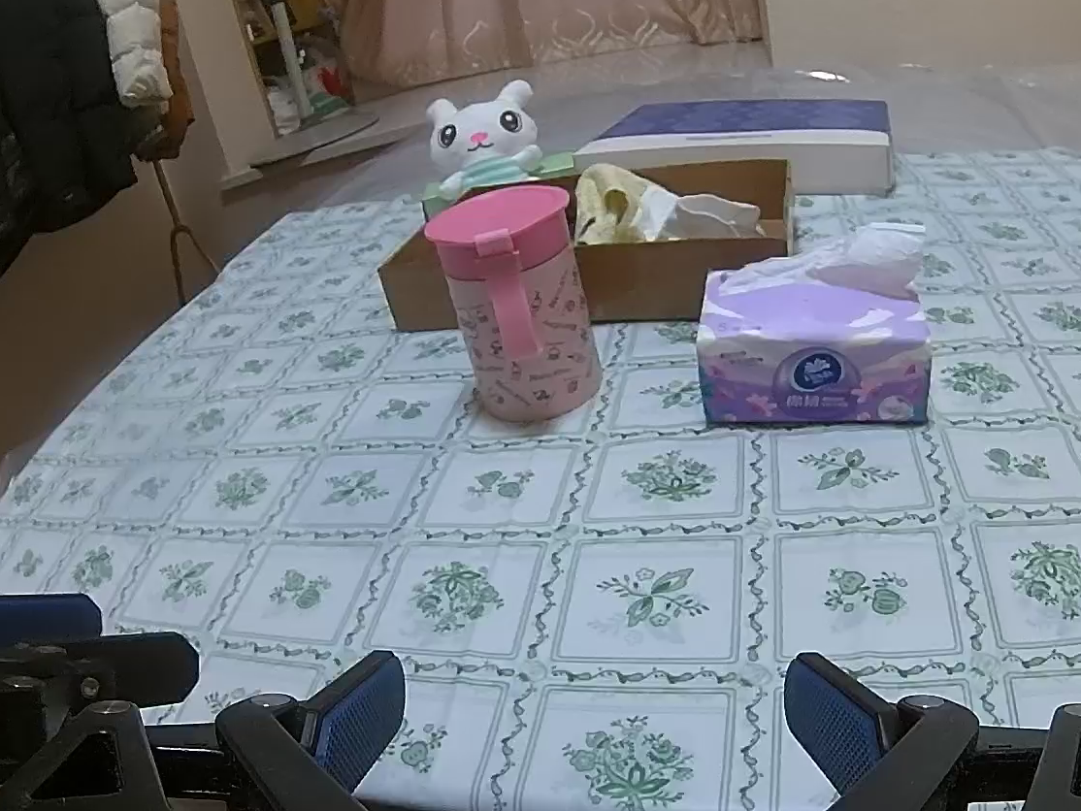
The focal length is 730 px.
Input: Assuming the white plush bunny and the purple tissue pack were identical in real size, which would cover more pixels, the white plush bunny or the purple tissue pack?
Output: The purple tissue pack
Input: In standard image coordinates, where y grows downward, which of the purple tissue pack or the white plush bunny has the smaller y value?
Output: The white plush bunny
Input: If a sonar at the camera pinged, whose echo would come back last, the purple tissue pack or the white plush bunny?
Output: The white plush bunny
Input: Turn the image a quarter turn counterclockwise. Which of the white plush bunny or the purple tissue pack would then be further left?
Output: The white plush bunny
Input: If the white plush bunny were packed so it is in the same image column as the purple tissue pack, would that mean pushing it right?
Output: Yes
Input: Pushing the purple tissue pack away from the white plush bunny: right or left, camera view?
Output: Right
